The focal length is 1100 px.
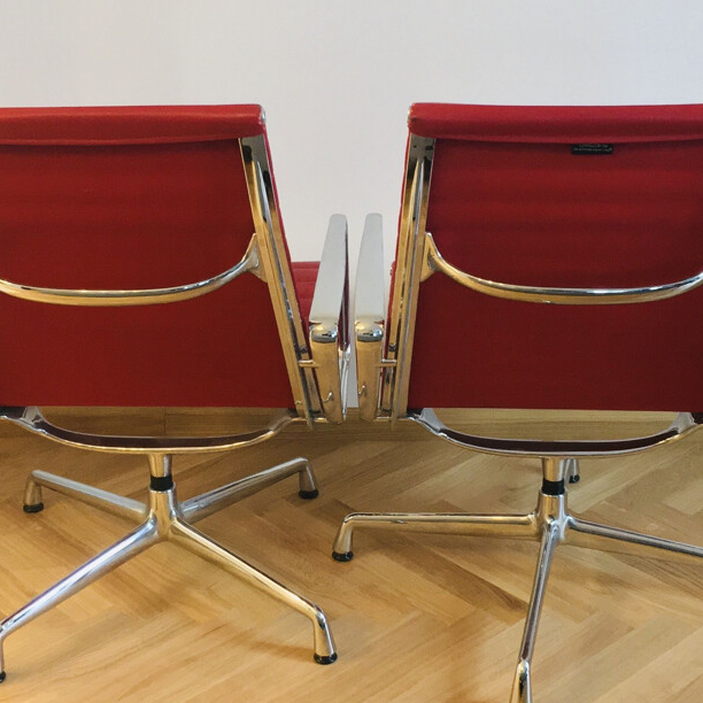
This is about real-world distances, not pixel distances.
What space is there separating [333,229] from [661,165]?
24.7 inches

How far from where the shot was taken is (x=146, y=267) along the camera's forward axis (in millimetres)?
1590

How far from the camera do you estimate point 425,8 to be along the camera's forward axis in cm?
236

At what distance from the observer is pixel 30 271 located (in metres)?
1.61

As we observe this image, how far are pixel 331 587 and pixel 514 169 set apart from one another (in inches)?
37.2

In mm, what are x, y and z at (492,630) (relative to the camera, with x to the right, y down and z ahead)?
(251, 496, 1949)

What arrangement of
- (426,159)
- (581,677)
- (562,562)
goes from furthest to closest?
(562,562), (581,677), (426,159)

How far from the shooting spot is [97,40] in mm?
2399

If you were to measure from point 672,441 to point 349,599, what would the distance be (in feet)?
2.22

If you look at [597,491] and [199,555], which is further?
[597,491]

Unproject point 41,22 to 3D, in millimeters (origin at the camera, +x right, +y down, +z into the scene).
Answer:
(-663, -704, 2389)

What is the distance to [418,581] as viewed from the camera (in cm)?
209

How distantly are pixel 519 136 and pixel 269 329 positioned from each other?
478mm

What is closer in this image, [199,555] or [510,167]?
[510,167]

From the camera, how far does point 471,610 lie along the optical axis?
200 centimetres

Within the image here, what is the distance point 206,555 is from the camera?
2029 millimetres

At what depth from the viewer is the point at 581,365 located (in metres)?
1.67

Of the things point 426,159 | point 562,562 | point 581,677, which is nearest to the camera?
point 426,159

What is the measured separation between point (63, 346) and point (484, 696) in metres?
0.87

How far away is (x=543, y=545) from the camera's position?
201 cm

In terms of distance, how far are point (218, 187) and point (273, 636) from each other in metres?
0.84

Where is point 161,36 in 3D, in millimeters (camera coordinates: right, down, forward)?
(-408, -676, 2394)

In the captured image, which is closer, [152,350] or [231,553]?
[152,350]
